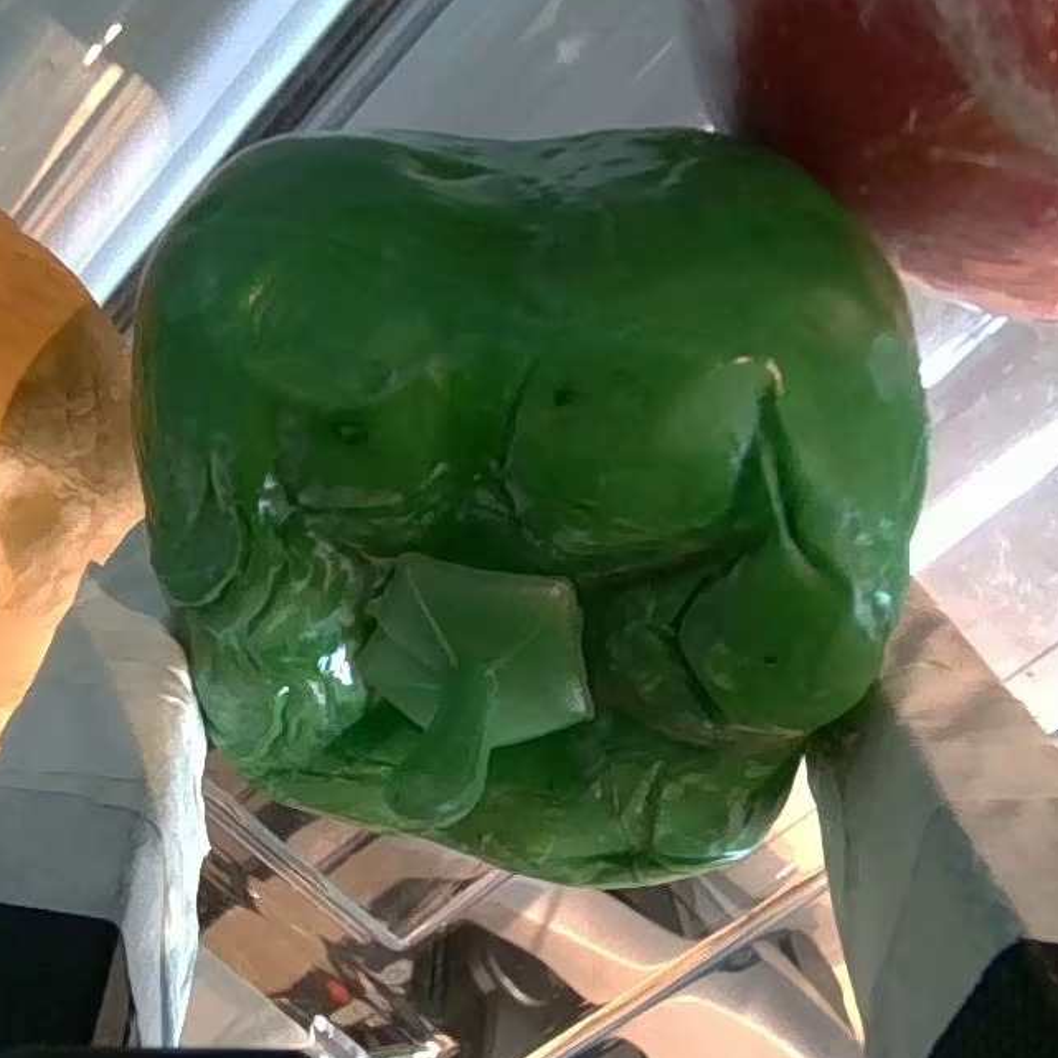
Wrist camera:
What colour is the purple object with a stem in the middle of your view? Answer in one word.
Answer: Green
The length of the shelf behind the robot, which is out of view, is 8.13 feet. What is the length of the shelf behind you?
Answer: The shelf behind you is 8.13 feet long.
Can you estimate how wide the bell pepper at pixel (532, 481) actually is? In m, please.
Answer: Approximately 0.064 m.
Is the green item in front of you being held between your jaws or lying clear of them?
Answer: It appears to be held between your two jaws.
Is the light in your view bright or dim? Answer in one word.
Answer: Bright
